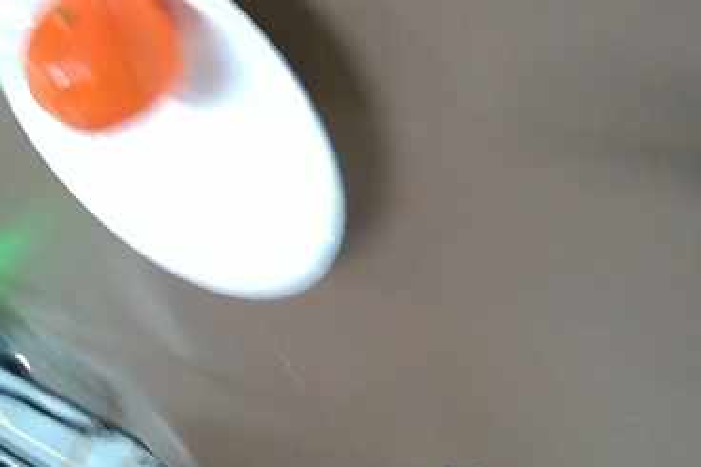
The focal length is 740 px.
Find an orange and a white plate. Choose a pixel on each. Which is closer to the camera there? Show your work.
Orange: pixel (103, 56), depth: about 32.1 cm
White plate: pixel (221, 183), depth: about 41.3 cm
Depths: 32.1 < 41.3
Closer to the camera: orange
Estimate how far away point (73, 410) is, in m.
0.90
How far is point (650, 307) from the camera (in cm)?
31.9
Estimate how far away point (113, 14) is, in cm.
32.2
